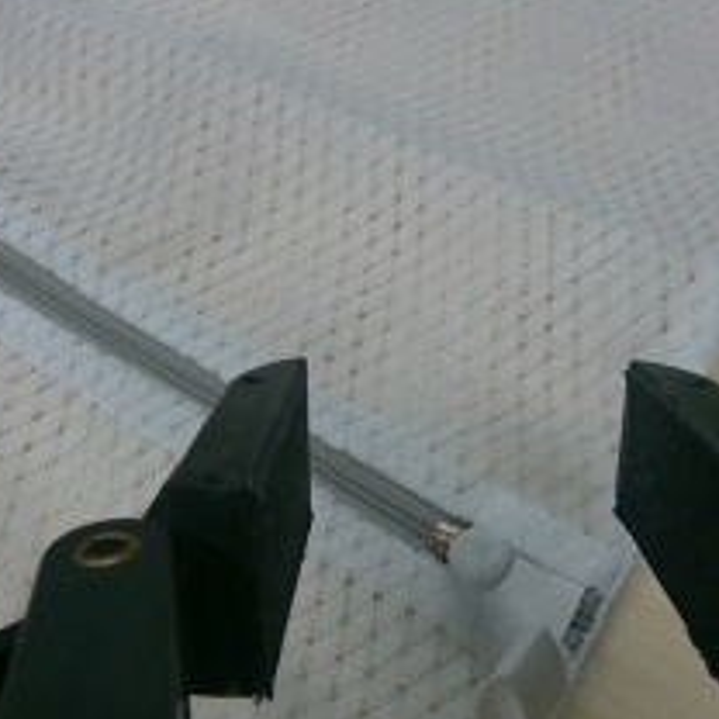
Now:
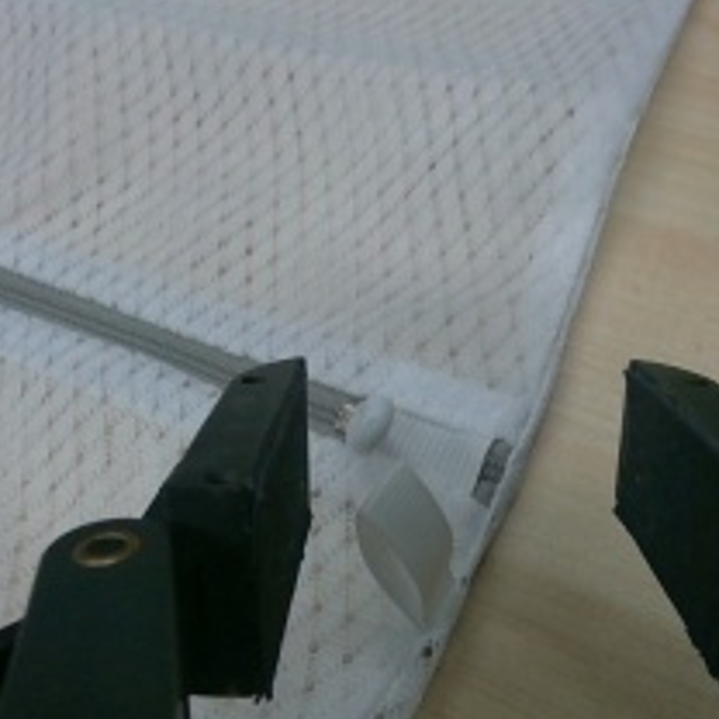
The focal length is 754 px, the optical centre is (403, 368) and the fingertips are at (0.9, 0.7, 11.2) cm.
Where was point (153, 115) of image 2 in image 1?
[278, 185]
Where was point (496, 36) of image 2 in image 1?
[616, 176]
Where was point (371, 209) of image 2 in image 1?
[483, 326]
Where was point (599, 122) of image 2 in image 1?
[718, 292]
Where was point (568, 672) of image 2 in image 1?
out of view
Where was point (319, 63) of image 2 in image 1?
[454, 173]
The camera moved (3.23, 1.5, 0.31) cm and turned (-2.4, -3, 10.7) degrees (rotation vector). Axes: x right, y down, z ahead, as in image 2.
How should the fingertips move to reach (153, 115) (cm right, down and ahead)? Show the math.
Same point in image 1: (278, 185)
Lens distortion: small
Without the rotation = (278, 185) rotated by (2.4, 3, -10.7) degrees = (282, 176)
Parallax in x = 282 - 153 = 129 px
Pixels from centre = 282 - 403 = -121 px
Depth = (focal length * move right - pixels from centre * move ahead) / parallax = (754 * 3.23 - (-121) * 0.31) / 129 = (2435.42 - (-37.51)) / 129 = 2472.93 / 129 = 19.2 cm
Right of the camera = (x - centre x) * depth / focal length = (153 - 403) * 19.2 / 754 = -6.4 cm
Down from the camera = (y - centre y) * depth / focal length = (115 - 368) * 19.2 / 754 = -6.4 cm
Offset = (right, down, depth) - fingertips = (-6.4, -6.4, 19.2) - (0.9, 0.7, 11.2) = (-7.3, -7.1, 8.0) cm
If I closed now, would that point be between the fingertips? no
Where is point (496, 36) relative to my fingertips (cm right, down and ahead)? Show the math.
Same point in image 1: (616, 176)
Lens distortion: small
Without the rotation = (616, 176) rotated by (2.4, 3, -10.7) degrees = (618, 98)
Parallax in x = 618 - 496 = 122 px
Pixels from centre = 618 - 403 = 215 px
Depth = (focal length * move right - pixels from centre * move ahead) / parallax = (754 * 3.23 - 215 * 0.31) / 122 = (2435.42 - 66.65) / 122 = 2368.77 / 122 = 19.4 cm
Right of the camera = (x - centre x) * depth / focal length = (496 - 403) * 19.4 / 754 = 2.4 cm
Down from the camera = (y - centre y) * depth / focal length = (36 - 368) * 19.4 / 754 = -8.5 cm
Offset = (right, down, depth) - fingertips = (2.4, -8.5, 19.4) - (0.9, 0.7, 11.2) = (1.5, -9.2, 8.2) cm
If I closed now, would that point be between the fingertips? no
